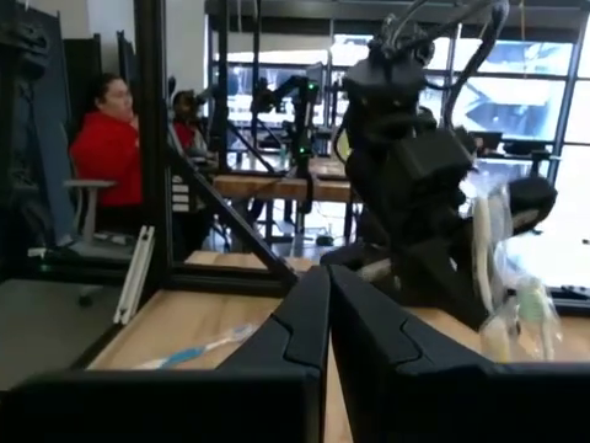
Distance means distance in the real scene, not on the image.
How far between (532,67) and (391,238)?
4712mm

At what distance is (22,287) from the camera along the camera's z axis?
0.639 m

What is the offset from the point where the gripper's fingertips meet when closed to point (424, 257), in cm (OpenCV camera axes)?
(7.8, 0.7, 16.4)

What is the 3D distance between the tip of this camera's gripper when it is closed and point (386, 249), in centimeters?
19.9

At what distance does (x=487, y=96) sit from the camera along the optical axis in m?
4.192

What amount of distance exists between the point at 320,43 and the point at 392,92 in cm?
397.0

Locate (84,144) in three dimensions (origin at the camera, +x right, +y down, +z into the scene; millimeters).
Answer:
(-1096, -400, 2074)

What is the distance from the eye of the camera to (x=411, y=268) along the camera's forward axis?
281 millimetres

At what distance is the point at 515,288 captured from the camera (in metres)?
0.230

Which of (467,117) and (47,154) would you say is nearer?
(47,154)

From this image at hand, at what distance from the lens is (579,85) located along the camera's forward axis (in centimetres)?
402.0

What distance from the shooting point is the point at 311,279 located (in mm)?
96

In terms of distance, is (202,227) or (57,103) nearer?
(202,227)

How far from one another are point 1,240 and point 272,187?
102.1cm

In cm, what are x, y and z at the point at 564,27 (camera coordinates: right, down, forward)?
(269.7, -193.3, 390.6)

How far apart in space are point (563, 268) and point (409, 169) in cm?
325.3

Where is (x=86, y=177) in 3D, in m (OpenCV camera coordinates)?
(-1.093, -0.230, 2.097)

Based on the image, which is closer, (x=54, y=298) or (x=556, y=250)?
(x=54, y=298)

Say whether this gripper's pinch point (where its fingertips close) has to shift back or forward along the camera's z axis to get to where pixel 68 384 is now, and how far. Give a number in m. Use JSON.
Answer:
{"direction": "back", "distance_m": 0.075}

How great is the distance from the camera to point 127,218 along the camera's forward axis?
211.0cm

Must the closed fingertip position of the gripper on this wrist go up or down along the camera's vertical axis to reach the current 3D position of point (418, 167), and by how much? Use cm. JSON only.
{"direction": "up", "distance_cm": 5.4}

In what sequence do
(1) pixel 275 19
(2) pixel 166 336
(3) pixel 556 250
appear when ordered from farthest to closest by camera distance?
(1) pixel 275 19 > (3) pixel 556 250 > (2) pixel 166 336

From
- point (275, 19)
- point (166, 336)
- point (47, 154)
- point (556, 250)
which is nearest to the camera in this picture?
point (166, 336)

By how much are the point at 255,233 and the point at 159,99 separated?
0.790 feet

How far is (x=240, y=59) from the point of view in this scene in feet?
11.864

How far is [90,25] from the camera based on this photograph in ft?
10.896

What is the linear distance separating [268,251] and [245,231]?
0.047 metres
